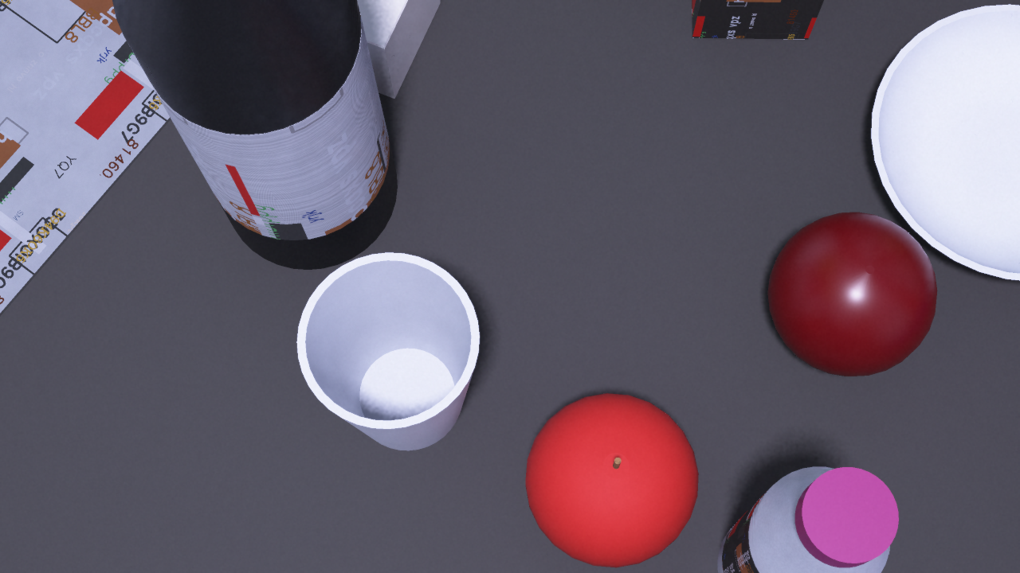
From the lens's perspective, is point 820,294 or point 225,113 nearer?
point 225,113

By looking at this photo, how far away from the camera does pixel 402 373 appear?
622mm

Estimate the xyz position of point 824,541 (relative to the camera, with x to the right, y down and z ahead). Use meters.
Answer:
(0.097, 0.079, 0.458)

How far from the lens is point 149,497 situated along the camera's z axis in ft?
2.009

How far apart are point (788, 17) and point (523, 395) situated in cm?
20.2

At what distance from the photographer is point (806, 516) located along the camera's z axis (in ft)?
1.512

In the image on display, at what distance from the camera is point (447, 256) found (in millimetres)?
641

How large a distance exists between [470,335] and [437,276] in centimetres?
2.5

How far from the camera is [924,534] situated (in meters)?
0.605

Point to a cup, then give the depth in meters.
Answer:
(390, 348), 0.622 meters

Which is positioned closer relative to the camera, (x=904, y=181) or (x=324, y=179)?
(x=324, y=179)

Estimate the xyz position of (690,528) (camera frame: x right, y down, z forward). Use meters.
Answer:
(0.074, 0.099, 0.606)

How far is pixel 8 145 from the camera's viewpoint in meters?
1.593

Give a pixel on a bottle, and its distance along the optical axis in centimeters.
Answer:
(814, 525), 46.0 centimeters

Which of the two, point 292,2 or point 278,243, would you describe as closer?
point 292,2

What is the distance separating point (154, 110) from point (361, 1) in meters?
1.037

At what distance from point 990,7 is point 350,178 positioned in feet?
0.950

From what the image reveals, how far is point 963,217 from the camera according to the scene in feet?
2.100

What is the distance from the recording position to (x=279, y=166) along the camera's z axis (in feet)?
1.725
